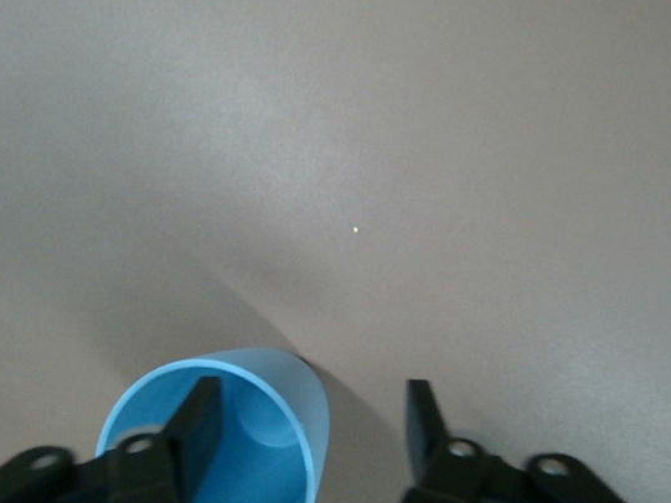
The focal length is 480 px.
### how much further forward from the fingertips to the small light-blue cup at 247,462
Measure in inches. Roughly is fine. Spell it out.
three inches

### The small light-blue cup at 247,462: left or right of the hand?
left

